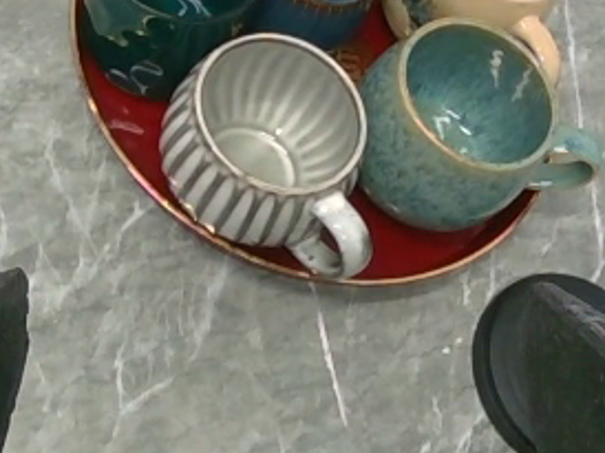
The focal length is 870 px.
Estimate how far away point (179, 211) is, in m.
0.444
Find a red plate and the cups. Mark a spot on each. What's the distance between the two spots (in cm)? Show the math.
Red plate: pixel (409, 264), depth ≈ 47.9 cm
Cups: pixel (268, 133), depth ≈ 47.1 cm
Difference in the image plane ≈ 10.6 cm
Depth difference = 47.9 − 47.1 = 0.8 cm
Straight-line distance = √(difference in the image plane² + depth difference²) = √(10.6² + 0.8²) = 10.6 cm
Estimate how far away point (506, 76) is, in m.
0.476
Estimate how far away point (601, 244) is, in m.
0.545
